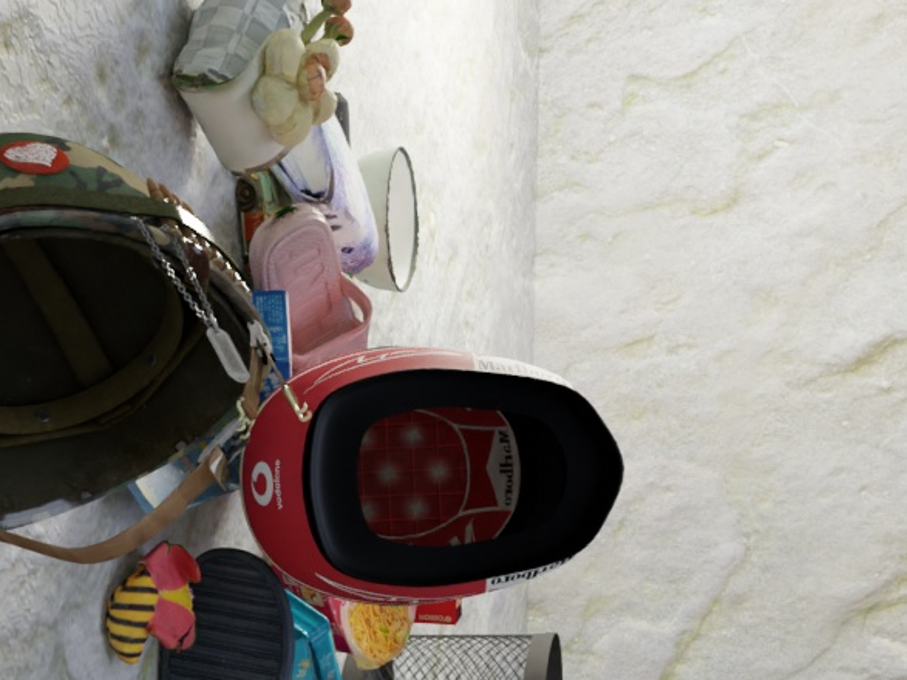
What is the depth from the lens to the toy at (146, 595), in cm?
99.6
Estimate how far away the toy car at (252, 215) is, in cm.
121.5
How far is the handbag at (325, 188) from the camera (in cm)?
126.5
